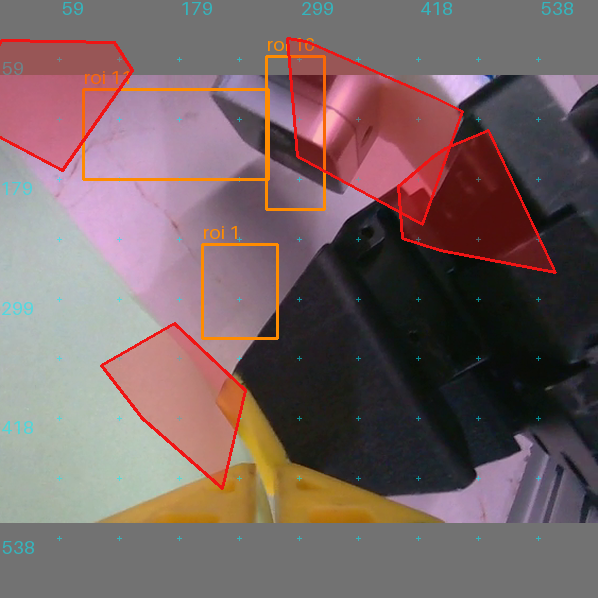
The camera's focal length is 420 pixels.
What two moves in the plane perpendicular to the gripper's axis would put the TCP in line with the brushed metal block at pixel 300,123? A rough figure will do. 1 centimetre right, 7 centimetres up
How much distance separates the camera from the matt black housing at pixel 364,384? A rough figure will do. 9 centimetres
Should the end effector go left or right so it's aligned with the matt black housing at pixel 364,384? right
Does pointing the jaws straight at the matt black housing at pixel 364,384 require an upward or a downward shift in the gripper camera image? up
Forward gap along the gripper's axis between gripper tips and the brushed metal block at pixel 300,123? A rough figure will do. 5 centimetres
